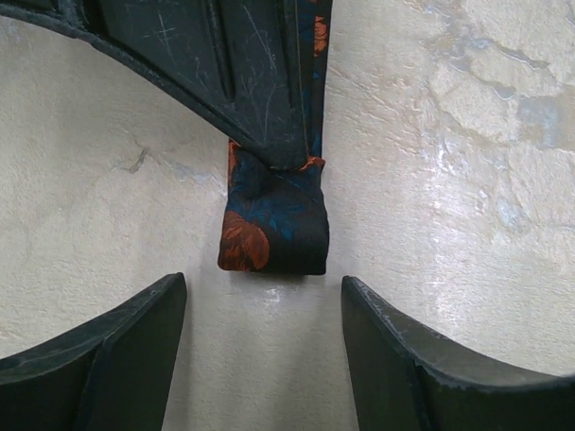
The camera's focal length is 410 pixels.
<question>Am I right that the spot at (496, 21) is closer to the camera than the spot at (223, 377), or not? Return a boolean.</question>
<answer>false</answer>
